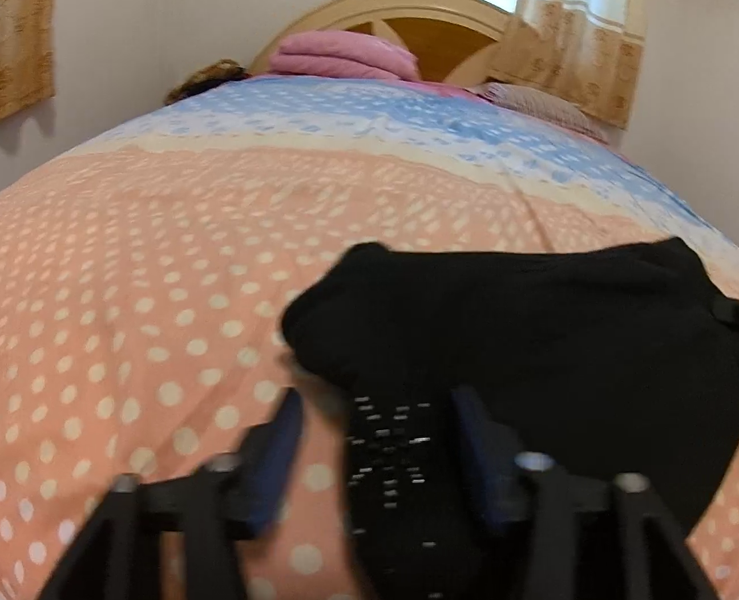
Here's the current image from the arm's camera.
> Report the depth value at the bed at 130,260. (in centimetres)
About 17.9 centimetres.
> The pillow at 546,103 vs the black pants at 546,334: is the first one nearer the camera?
No.
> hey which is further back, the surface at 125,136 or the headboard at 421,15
The headboard at 421,15.
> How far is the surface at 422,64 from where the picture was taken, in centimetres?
About 144.1 centimetres.
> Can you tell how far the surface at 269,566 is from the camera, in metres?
About 0.078 metres.
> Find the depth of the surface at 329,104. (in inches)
About 24.7 inches.
